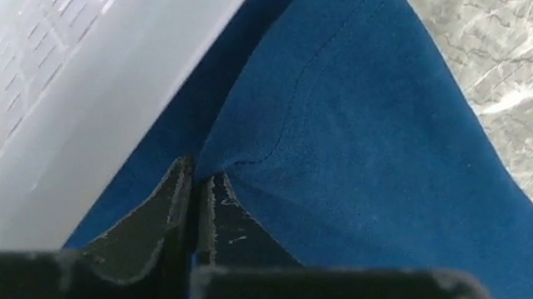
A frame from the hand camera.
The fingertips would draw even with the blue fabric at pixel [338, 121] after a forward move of 1.6 in.
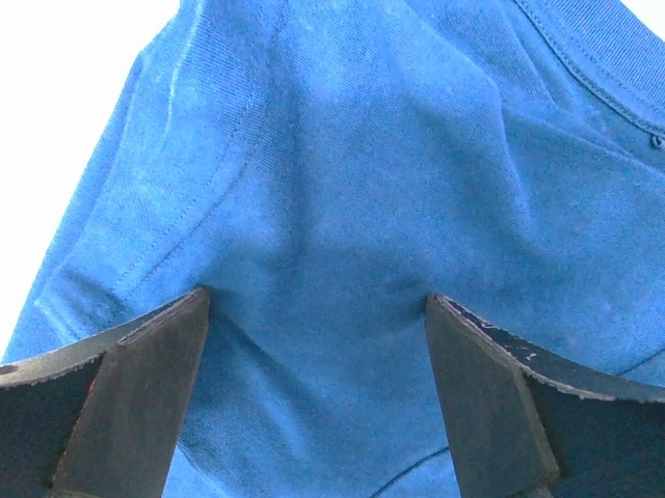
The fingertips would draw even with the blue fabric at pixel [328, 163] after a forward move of 1.0 in.
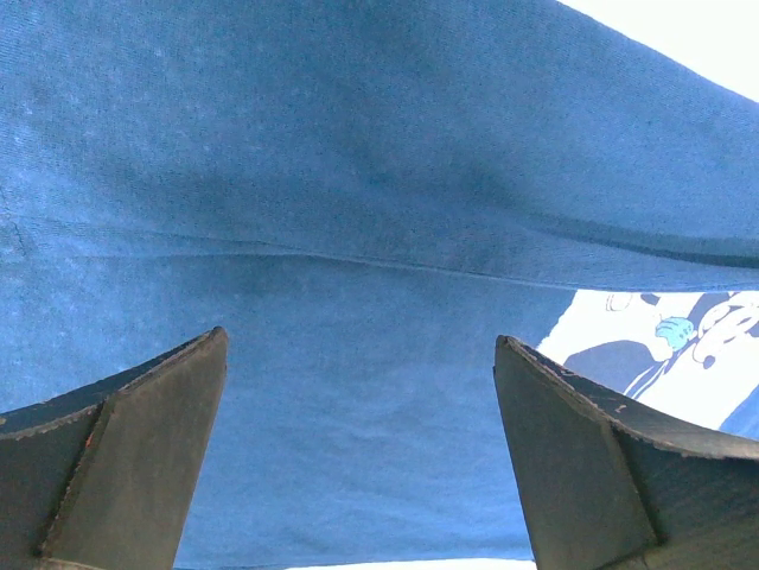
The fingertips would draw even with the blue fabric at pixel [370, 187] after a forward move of 2.2 in.
